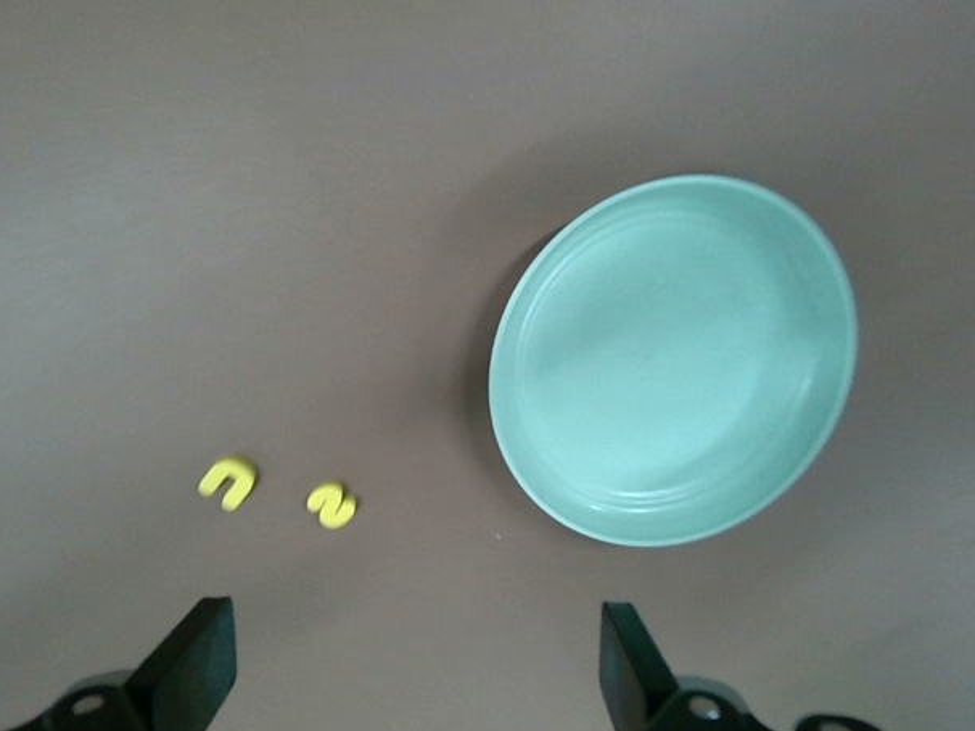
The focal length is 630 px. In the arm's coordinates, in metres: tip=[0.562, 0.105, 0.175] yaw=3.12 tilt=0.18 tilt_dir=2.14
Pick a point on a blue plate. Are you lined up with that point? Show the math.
Blue plate: pixel (676, 346)
Going straight down, the gripper lands at: (405, 411)
Offset right in the picture ≈ 0.148 m
Offset up in the picture ≈ 0.032 m
Picture right, in the arm's axes = (cos(yaw), sin(yaw)) = (cos(3.12), sin(3.12)) = (-1.000, 0.022)
Picture up, in the arm's axes = (-sin(yaw), cos(yaw)) = (-0.022, -1.000)
Move = offset right * picture right + offset up * picture up = 0.148 * (-1.000, 0.022) + 0.032 * (-0.022, -1.000) = (-0.149, -0.029) m
Target = tip + move = (0.562, 0.105) + (-0.149, -0.029) = (0.413, 0.076) m
Length of the move = sqrt((-0.149)^2 + (-0.029)^2) = 0.152 m
Lined up (within 0.02 m)? 0.152 >= 0.02, so no
